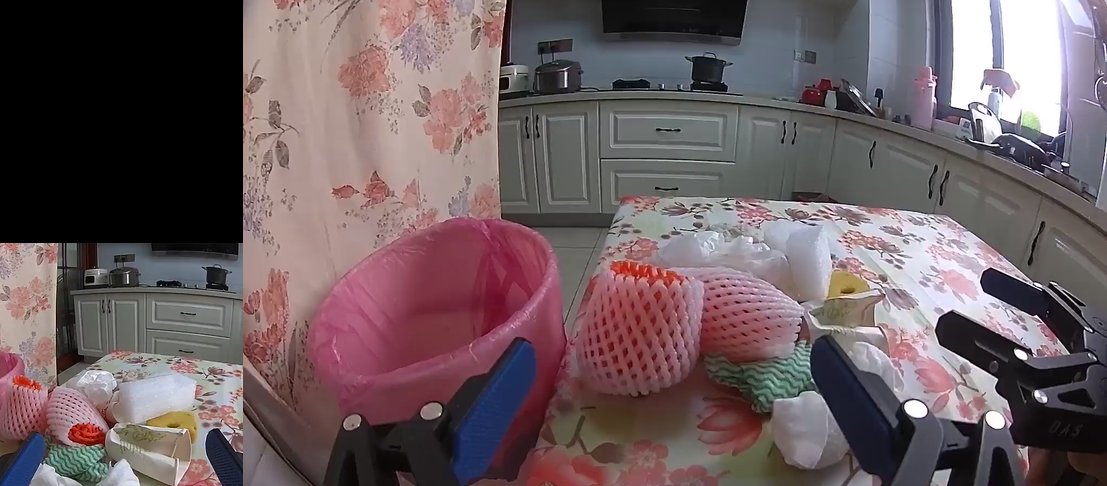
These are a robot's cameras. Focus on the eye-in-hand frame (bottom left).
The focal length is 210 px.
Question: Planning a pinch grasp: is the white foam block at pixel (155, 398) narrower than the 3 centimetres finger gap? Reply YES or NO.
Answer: NO

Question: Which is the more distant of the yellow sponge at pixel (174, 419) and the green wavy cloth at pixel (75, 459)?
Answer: the yellow sponge

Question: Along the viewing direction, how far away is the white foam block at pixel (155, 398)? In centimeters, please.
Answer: 26.5 centimetres

